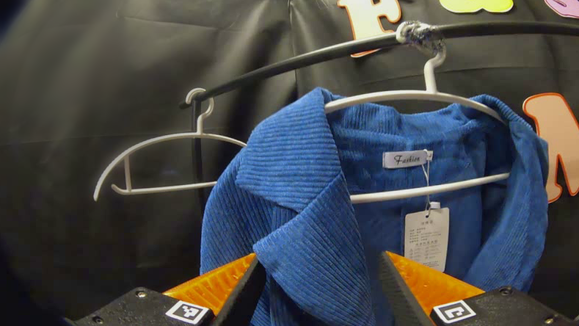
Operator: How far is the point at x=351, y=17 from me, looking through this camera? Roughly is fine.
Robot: Around 645 mm.
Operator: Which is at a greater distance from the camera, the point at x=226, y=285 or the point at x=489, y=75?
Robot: The point at x=489, y=75 is farther.
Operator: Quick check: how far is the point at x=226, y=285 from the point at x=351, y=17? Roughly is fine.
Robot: About 872 mm apart.
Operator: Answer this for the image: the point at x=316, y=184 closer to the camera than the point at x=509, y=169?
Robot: yep
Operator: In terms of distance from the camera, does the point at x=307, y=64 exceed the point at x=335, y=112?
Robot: yep
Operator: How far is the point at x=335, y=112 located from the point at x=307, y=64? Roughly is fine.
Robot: ~108 mm
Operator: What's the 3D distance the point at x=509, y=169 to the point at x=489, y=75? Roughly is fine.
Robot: The distance is about 406 mm.
